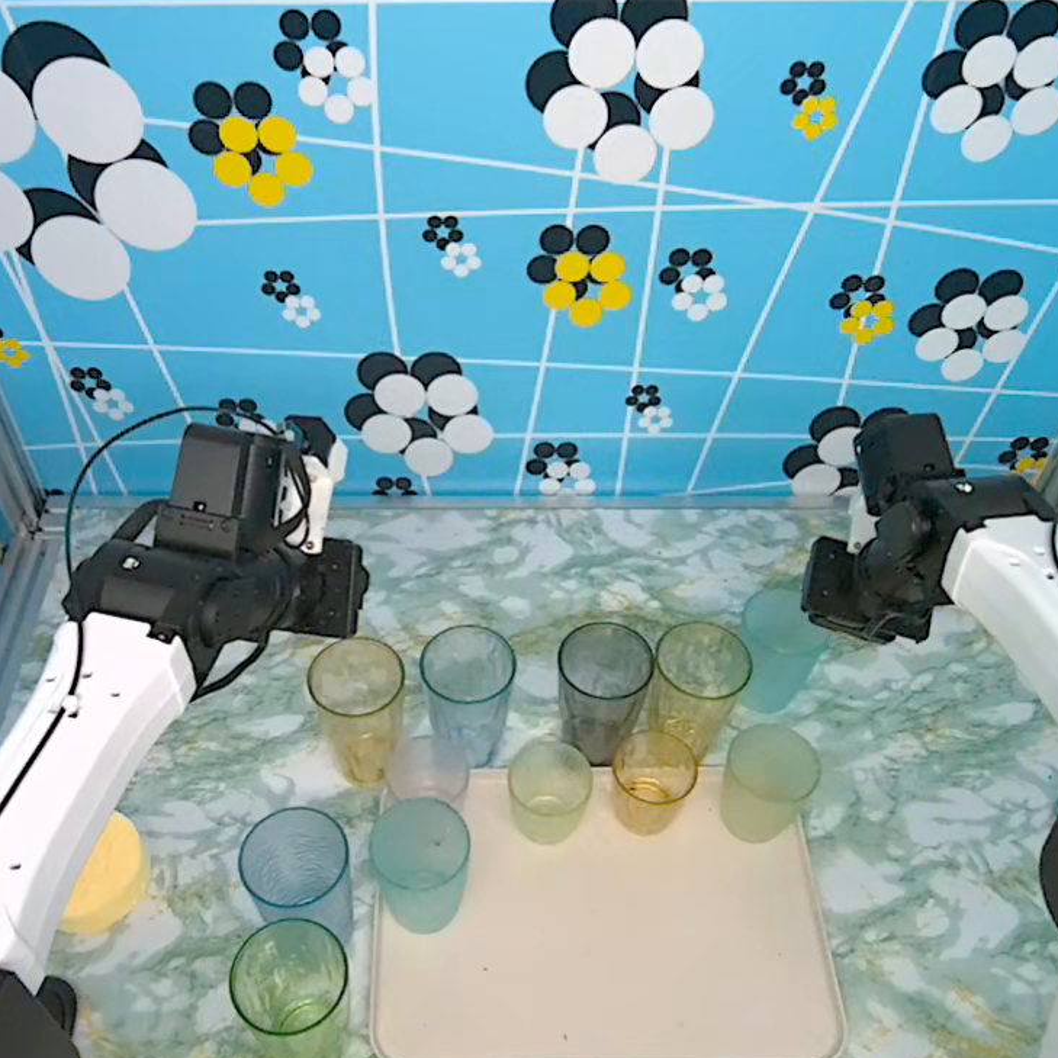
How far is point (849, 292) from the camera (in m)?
1.068
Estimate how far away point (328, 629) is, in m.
0.723
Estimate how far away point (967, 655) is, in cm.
109.2
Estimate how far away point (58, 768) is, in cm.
48.9
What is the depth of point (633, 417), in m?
1.191
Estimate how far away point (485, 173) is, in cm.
97.0
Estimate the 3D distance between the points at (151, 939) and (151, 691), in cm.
47.2
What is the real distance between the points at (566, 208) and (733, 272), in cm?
18.2
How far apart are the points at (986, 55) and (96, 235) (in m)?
0.801
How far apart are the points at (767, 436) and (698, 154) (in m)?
0.361
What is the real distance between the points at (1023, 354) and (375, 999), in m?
0.908
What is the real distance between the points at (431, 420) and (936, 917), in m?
0.705
